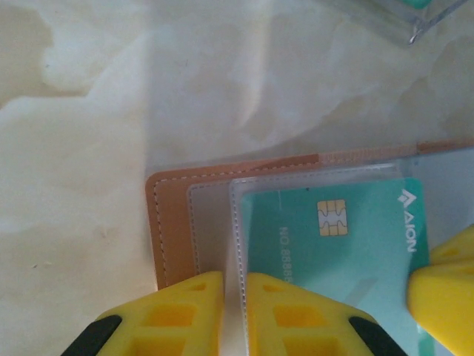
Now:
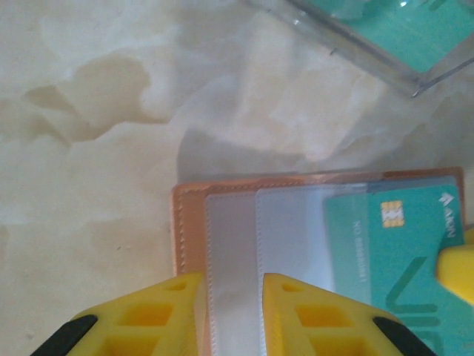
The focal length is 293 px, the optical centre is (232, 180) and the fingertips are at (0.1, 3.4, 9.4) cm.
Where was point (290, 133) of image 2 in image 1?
[256, 98]
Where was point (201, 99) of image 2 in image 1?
[130, 60]
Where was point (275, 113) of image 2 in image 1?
[234, 73]
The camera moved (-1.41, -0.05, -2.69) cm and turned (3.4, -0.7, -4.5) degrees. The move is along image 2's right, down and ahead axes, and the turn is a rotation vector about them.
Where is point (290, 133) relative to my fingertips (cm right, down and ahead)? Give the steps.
Match in image 1: (256, 98)
Lens distortion: small
With the camera's turn undone = (256, 98) rotated by (-3.4, 0.7, 4.5) degrees = (265, 119)
Parallax in x = 265 − 290 = -25 px
Pixels from centre = 265 − 232 = 33 px
Depth = (focal length × move right − pixels from centre × move ahead) ÷ parallax = (293 × (-1.41) − 33 × (-2.69)) ÷ (-25) = (-413.13 − (-88.77)) ÷ (-25) = -324.36 ÷ (-25) = 13.0 cm
Right of the camera = (x − centre x) × depth ÷ focal length = (290 − 232) × 13.0 ÷ 293 = 2.6 cm
Down from the camera = (y − centre y) × depth ÷ focal length = (133 − 180) × 13.0 ÷ 293 = -2.1 cm
From the fingertips = (right, down, depth) − fingertips = (2.6, -2.1, 13.0) − (0.1, 3.4, 9.4) = (2.5, -5.5, 3.6) cm
Between the fingers? no
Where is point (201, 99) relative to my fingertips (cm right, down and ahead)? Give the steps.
Match in image 1: (130, 60)
Lens distortion: small
With the camera's turn undone = (130, 60) rotated by (-3.4, 0.7, 4.5) degrees = (145, 73)
Parallax in x = 145 − 201 = -56 px
Pixels from centre = 145 − 232 = -87 px
Depth = (focal length × move right − pixels from centre × move ahead) ÷ parallax = (293 × (-1.41) − (-87) × (-2.69)) ÷ (-56) = (-413.13 − 234.03) ÷ (-56) = -647.16 ÷ (-56) = 11.6 cm
Right of the camera = (x − centre x) × depth ÷ focal length = (201 − 232) × 11.6 ÷ 293 = -1.2 cm
Down from the camera = (y − centre y) × depth ÷ focal length = (99 − 180) × 11.6 ÷ 293 = -3.2 cm
From the fingertips = (right, down, depth) − fingertips = (-1.2, -3.2, 11.6) − (0.1, 3.4, 9.4) = (-1.3, -6.6, 2.2) cm
Between the fingers? no
